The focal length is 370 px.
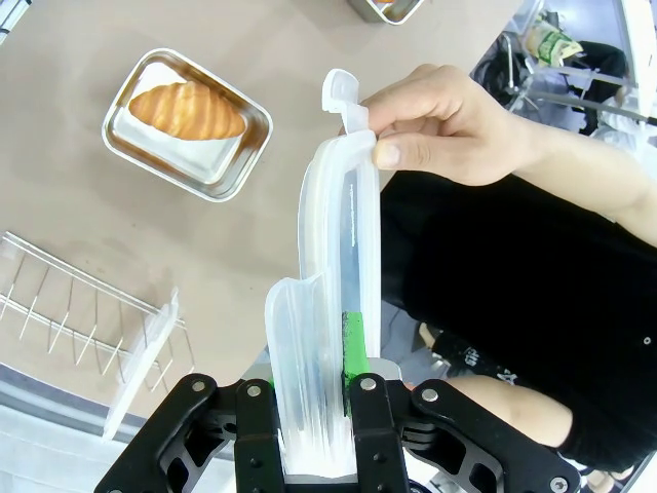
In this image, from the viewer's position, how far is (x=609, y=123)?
191.2cm

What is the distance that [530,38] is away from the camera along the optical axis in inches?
64.24

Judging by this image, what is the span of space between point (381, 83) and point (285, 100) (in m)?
0.166

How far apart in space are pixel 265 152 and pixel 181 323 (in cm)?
28.1

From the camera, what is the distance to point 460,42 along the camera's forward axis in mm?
589

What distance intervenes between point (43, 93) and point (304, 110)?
0.349 m

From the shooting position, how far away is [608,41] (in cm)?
213.8

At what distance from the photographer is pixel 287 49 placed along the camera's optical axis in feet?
1.468

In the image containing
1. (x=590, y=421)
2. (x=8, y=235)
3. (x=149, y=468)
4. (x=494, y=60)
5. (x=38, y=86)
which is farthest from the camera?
(x=494, y=60)

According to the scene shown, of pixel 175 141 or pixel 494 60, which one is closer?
pixel 175 141

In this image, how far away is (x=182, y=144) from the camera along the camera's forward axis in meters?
0.430

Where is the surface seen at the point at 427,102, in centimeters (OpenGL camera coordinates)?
(5.8, 9.0, -20.2)

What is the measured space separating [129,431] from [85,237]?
169.0 centimetres

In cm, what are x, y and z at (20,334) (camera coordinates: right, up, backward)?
(-43.4, -11.1, -38.6)

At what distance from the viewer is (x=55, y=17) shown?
0.906ft

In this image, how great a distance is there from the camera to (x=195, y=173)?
1.490 feet

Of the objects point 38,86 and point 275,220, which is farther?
point 275,220

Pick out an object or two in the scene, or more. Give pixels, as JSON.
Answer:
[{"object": "translucent whitish lid", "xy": [334, 248]}]
